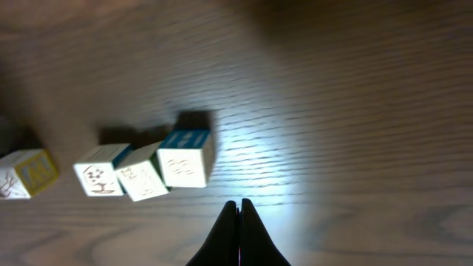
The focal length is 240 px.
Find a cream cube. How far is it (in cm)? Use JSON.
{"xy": [94, 168], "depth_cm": 16.9}
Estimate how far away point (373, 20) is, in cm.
13.7
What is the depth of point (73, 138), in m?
0.195
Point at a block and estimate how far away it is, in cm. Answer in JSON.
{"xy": [186, 151], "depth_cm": 15.3}
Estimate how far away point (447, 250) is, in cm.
19.9
